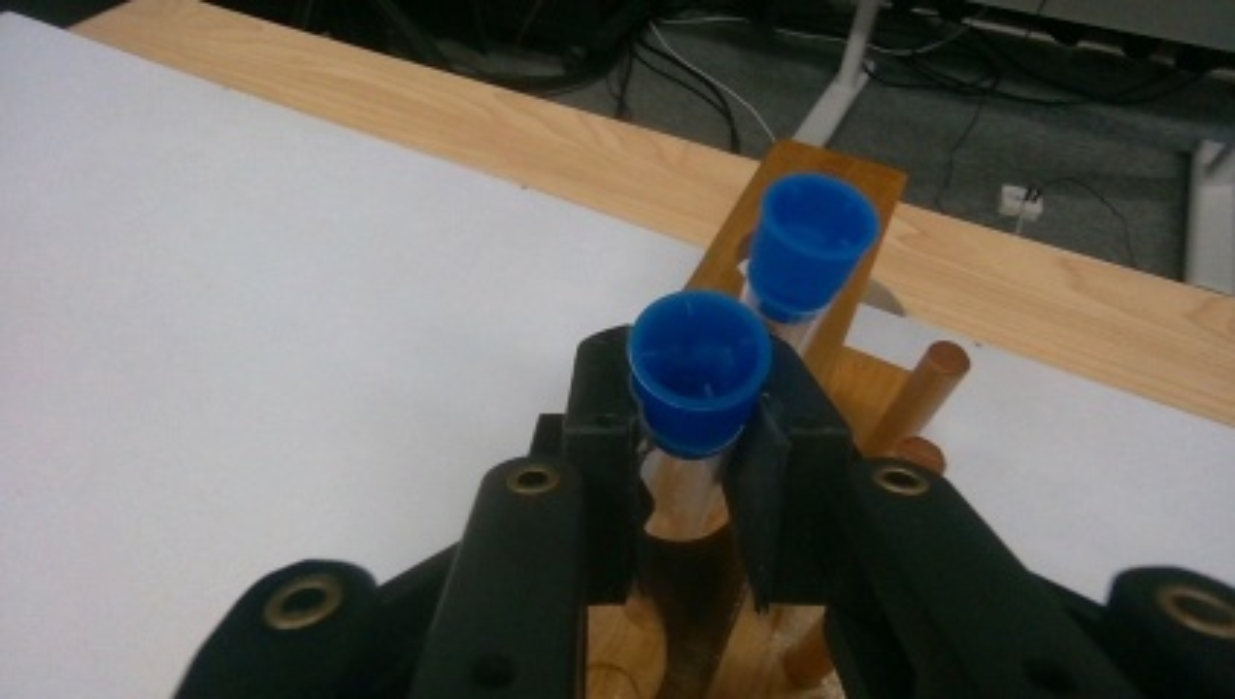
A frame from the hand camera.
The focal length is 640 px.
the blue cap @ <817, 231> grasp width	1.4 centimeters
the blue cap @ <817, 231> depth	9.0 centimeters
